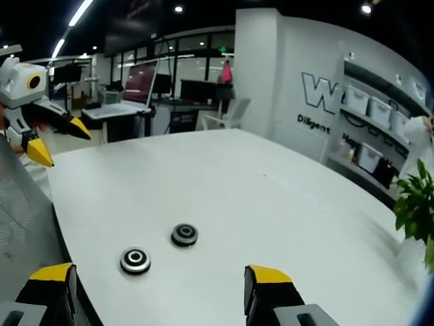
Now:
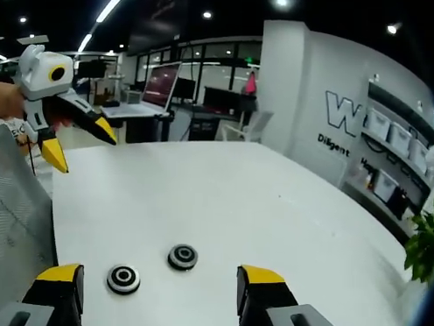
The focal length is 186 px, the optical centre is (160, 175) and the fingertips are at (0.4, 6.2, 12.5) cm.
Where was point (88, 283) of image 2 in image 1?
[102, 268]
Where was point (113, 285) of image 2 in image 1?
[126, 266]
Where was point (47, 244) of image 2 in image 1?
[55, 242]
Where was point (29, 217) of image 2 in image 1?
[32, 220]
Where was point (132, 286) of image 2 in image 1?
[144, 266]
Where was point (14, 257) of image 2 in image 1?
[25, 258]
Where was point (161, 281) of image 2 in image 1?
[168, 259]
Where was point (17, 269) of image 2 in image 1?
[30, 269]
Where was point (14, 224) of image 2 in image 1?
[18, 228]
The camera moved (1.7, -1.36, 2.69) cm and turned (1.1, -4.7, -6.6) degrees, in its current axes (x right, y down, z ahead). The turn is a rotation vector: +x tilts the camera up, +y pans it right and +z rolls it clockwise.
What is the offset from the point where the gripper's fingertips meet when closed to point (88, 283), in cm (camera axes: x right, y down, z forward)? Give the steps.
Match in image 1: (102, 268)
Lens distortion: too large to triangulate
Depth by eye: about 20.1 cm
Right of the camera: about -9.4 cm
Down from the camera: about 14.2 cm
Offset = (right, down, depth) - fingertips = (-9.4, 14.2, 20.1) - (0.4, 6.2, 12.5) = (-9.8, 8.0, 7.6) cm
If I closed now, would that point be between the fingertips? no
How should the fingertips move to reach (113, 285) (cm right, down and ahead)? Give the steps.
Match in image 1: (126, 266)
Lens distortion: too large to triangulate
Depth by eye: about 19.2 cm
Right of the camera: about -5.7 cm
Down from the camera: about 13.3 cm
Offset = (right, down, depth) - fingertips = (-5.7, 13.3, 19.2) - (0.4, 6.2, 12.5) = (-6.1, 7.1, 6.7) cm
If I closed now, would that point be between the fingertips? no
